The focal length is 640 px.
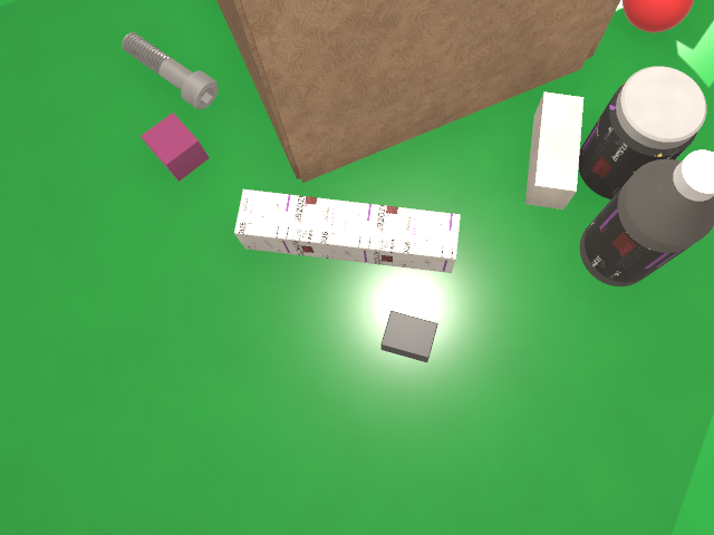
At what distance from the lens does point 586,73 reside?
0.59m

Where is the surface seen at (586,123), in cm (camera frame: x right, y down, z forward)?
(21.4, -13.5, 58.0)

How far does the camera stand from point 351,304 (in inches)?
21.44

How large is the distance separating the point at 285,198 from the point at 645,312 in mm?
320

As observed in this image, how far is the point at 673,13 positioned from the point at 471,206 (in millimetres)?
256

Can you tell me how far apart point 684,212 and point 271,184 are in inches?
13.48

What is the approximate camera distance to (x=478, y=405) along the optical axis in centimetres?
51.5

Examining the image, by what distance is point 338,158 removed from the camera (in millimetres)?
563

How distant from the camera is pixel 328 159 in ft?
1.83

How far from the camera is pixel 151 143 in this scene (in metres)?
0.56

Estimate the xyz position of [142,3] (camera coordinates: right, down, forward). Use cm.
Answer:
(-21.0, -25.9, 64.0)

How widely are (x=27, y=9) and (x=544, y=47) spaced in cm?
49.7

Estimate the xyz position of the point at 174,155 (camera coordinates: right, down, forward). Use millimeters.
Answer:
(-154, -95, 553)

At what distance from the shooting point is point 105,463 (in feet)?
1.71

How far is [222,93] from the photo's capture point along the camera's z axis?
1.995 feet

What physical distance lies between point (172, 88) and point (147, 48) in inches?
1.57

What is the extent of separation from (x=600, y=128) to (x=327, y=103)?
8.64 inches

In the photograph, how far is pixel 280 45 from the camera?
39.2cm
